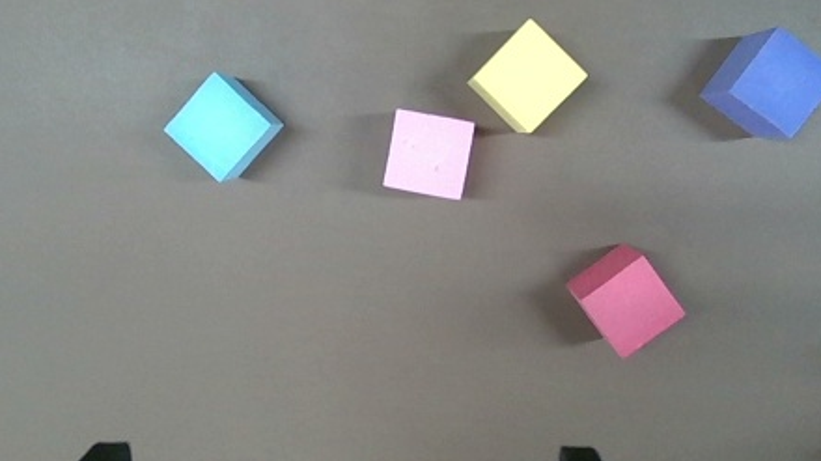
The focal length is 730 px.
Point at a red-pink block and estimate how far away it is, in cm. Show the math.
Pixel: (622, 295)
Edges: (599, 261), (653, 337)
Size in the image = sqrt((653 - 599)^2 + (337 - 261)^2) = 93 px
Real size ≈ 7.2 cm
Distance from the camera = focal length * real size / size in the image = 730 * 7.2 / 93 = 56.5 cm
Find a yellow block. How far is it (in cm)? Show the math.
Pixel: (530, 75)
Edges: (495, 111), (558, 47)
Size in the image = sqrt((558 - 495)^2 + (111 - 47)^2) = 90 px
Real size ≈ 6.5 cm
Distance from the camera = focal length * real size / size in the image = 730 * 6.5 / 90 = 52.7 cm
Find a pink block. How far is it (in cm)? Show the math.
Pixel: (431, 146)
Edges: (421, 194), (435, 116)
Size in the image = sqrt((435 - 421)^2 + (194 - 116)^2) = 79 px
Real size ≈ 5.9 cm
Distance from the camera = focal length * real size / size in the image = 730 * 5.9 / 79 = 54.5 cm
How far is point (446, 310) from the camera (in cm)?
62.6
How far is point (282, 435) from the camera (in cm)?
64.5
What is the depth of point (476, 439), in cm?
64.0
